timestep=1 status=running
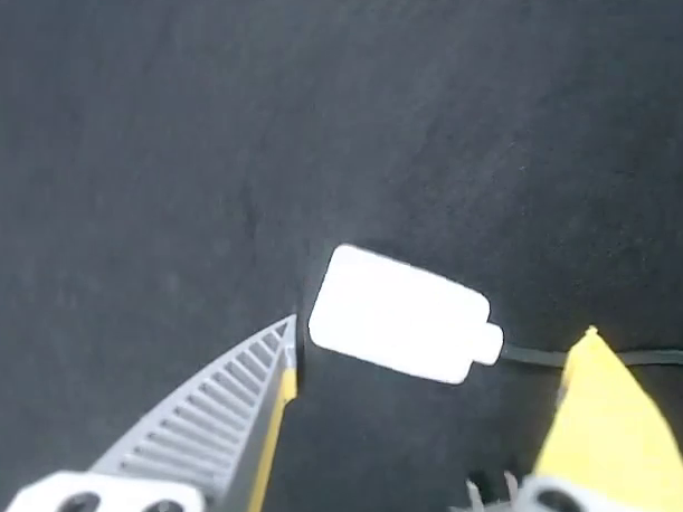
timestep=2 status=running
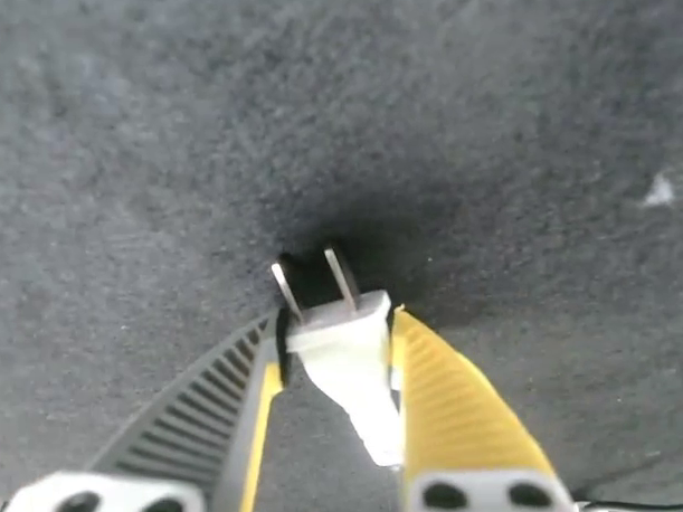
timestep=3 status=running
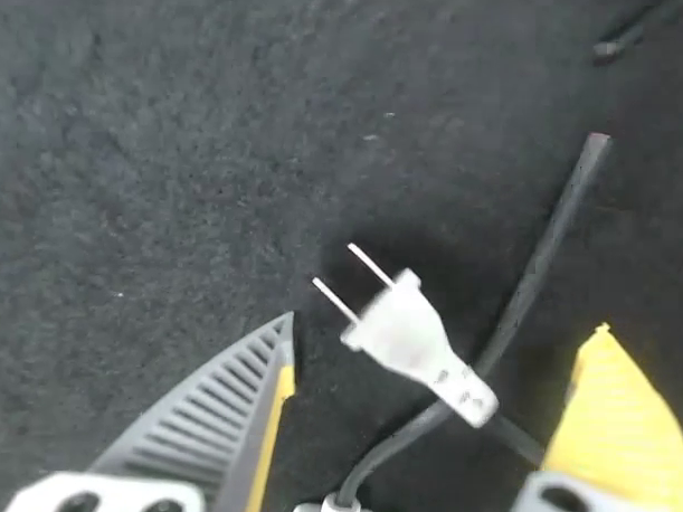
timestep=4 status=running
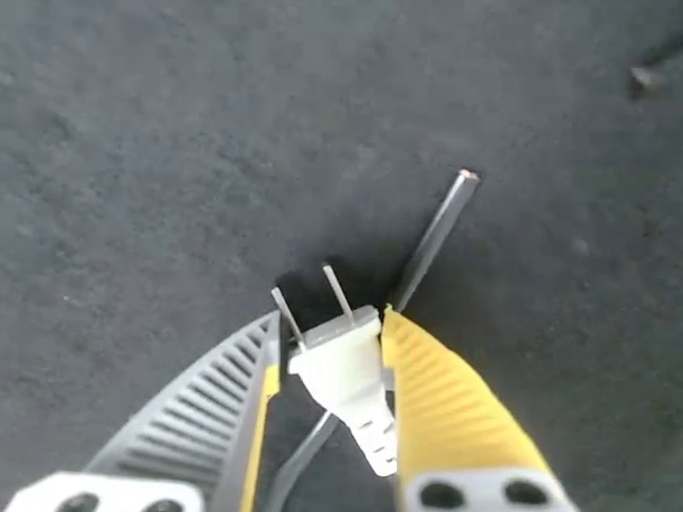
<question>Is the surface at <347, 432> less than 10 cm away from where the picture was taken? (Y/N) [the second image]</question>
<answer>N</answer>
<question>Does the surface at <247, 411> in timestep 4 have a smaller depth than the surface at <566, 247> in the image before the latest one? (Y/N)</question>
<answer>Y</answer>
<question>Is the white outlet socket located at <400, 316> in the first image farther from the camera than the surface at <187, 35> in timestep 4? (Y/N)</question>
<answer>Y</answer>
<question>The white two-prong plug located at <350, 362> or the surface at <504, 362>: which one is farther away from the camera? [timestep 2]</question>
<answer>surface at <504, 362></answer>
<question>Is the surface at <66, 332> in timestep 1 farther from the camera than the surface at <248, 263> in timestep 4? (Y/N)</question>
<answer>Y</answer>
